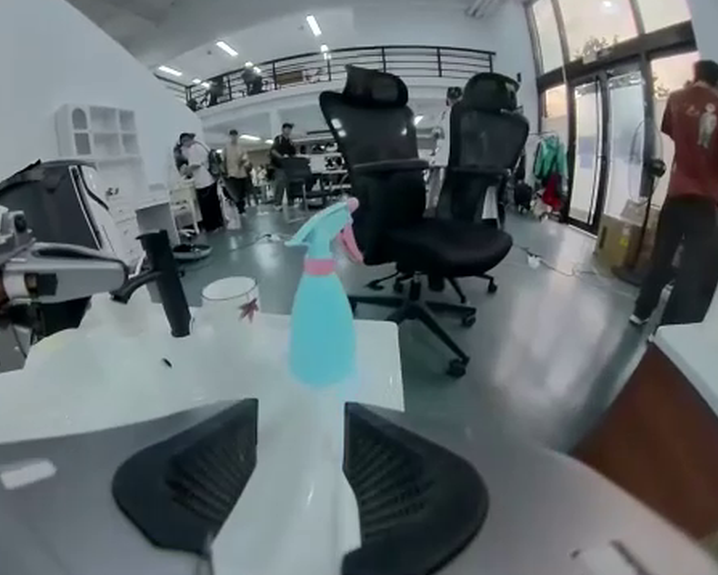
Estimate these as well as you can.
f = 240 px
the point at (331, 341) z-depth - 25.3 cm
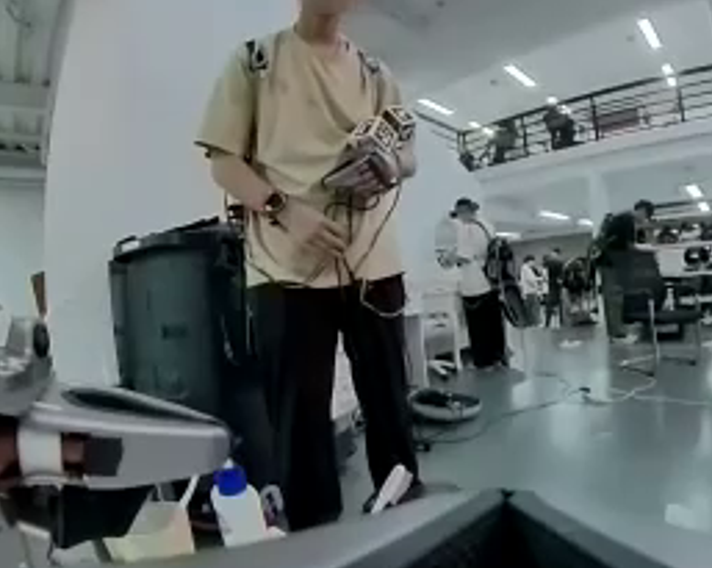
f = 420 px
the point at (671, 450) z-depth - 129.5 cm
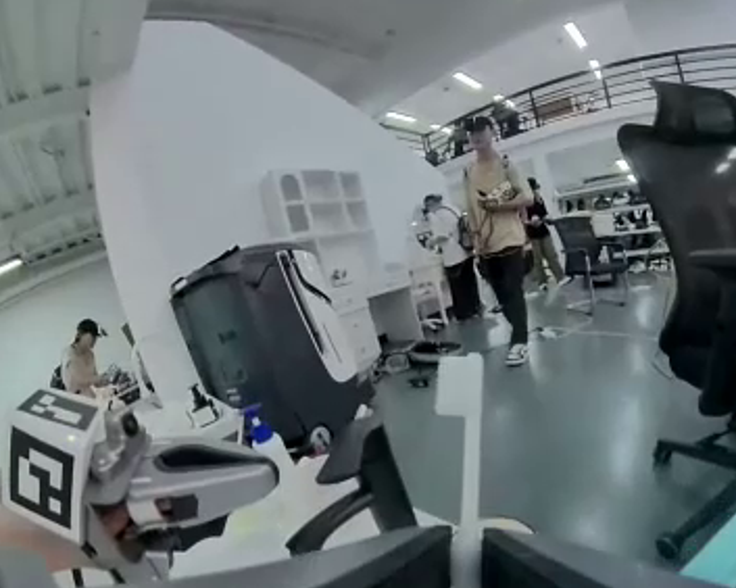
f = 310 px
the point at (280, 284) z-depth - 158.7 cm
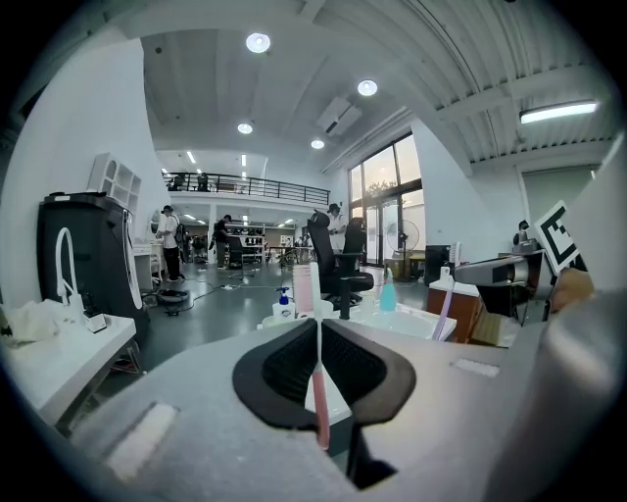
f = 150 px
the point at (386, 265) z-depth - 368.9 cm
